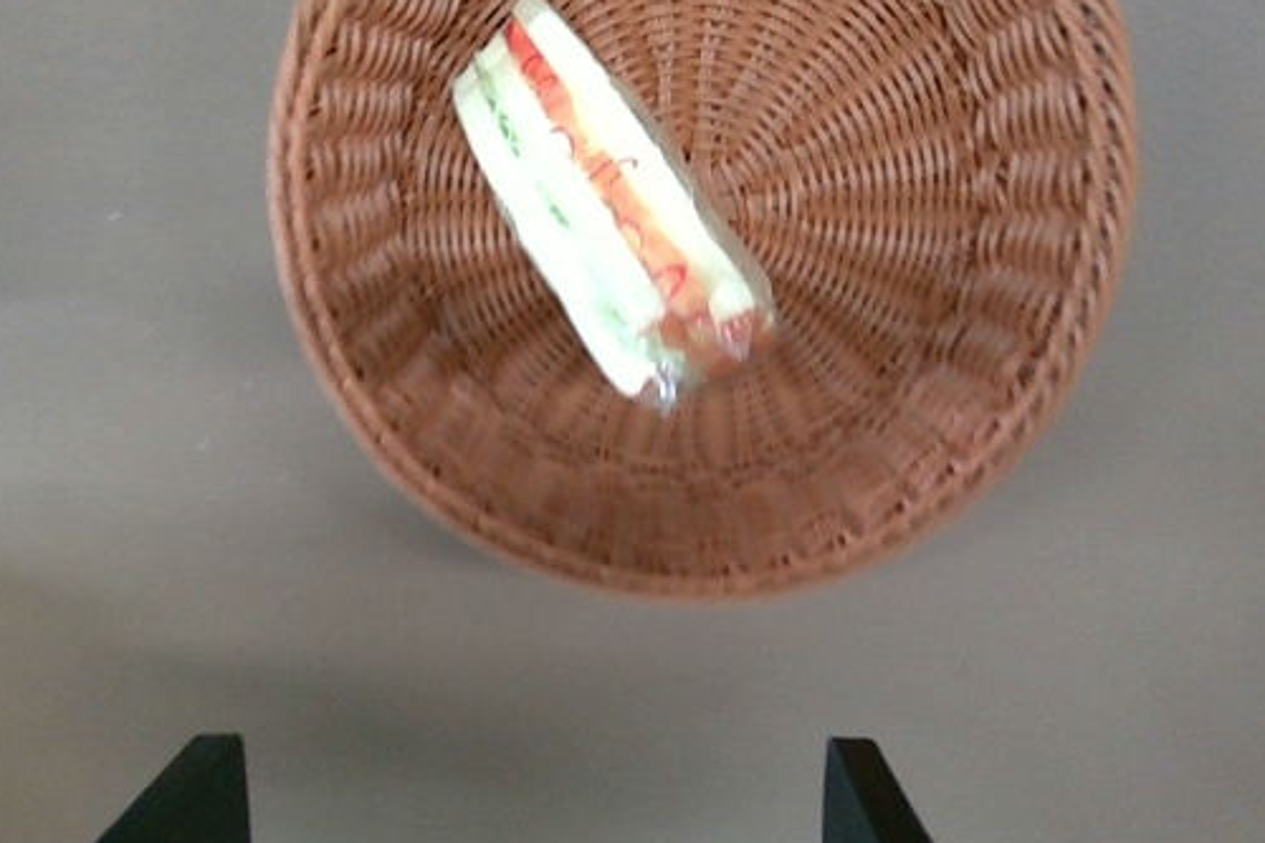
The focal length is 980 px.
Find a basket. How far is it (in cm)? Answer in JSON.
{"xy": [937, 145], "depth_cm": 36.1}
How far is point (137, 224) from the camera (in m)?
0.395
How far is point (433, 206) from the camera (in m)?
0.375
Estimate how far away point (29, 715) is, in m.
0.472
